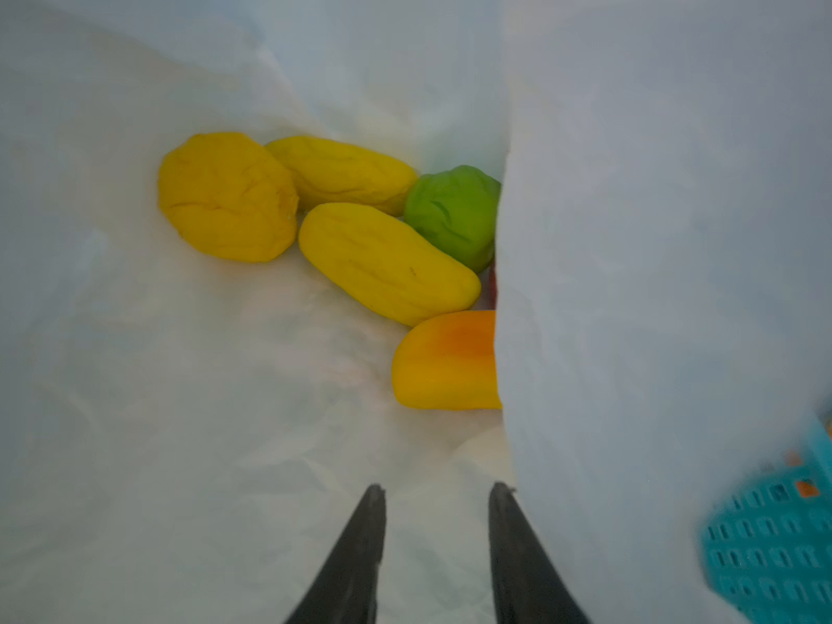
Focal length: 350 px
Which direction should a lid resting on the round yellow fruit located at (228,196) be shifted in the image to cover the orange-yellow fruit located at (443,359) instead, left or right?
right
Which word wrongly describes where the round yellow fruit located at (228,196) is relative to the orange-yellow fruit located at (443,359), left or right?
right
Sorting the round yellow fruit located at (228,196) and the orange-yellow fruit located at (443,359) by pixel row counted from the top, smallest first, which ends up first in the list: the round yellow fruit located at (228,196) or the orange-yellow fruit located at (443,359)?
the round yellow fruit
